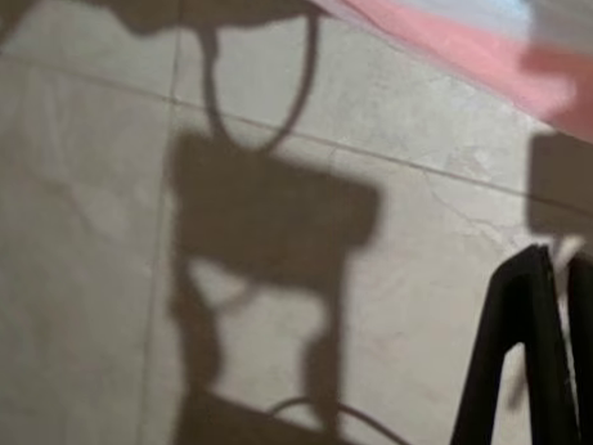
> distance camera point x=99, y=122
That's 0.620 m.
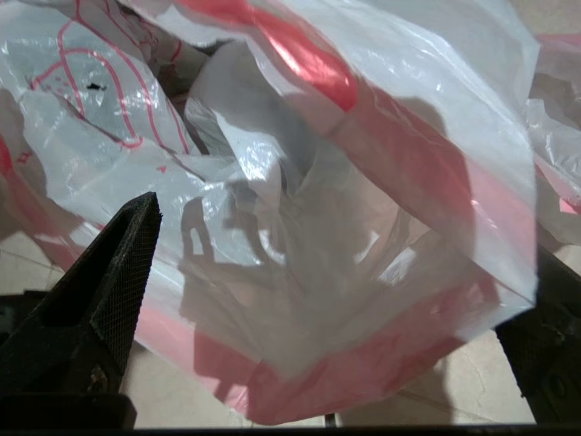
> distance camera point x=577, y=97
That's 0.403 m.
